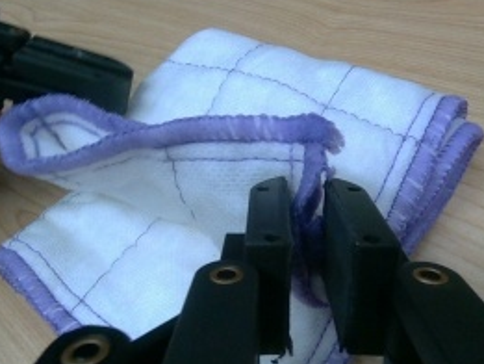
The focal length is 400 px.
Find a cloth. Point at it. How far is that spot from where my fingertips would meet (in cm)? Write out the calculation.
Where the fingertips would meet: at (296, 218), depth ≈ 11.2 cm
Cloth: at (86, 270), depth ≈ 14.9 cm
Forward = object depth − fingertip depth = 14.9 − 11.2 = 3.7 cm
Right of the fingertips ≈ -7.5 cm
Down from the fingertips ≈ 2.1 cm
Distance = √(forward² + right² + down²) = √(3.7² + (-7.5)² + 2.1²) = 8.6 cm
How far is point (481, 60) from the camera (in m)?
0.187
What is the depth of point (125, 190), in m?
0.142
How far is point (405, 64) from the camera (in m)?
0.196
